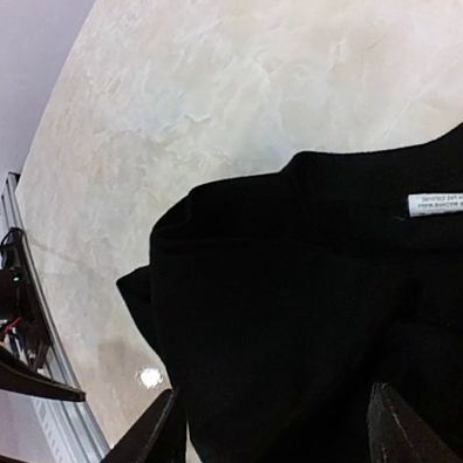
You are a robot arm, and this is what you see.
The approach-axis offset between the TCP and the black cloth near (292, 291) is 2.4 in.
